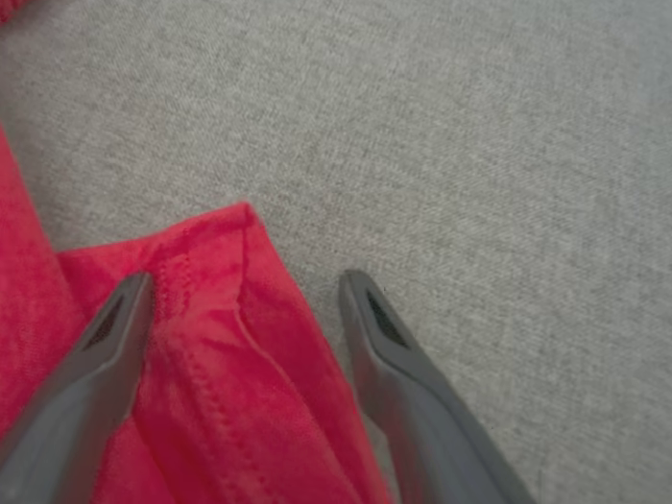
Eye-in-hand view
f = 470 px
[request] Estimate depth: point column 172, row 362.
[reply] About 9.1 cm.
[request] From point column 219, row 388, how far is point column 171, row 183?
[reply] Roughly 5.1 cm.
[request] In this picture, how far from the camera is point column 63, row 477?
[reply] Estimated at 5.9 cm.
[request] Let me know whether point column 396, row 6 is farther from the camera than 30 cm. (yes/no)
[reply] No.
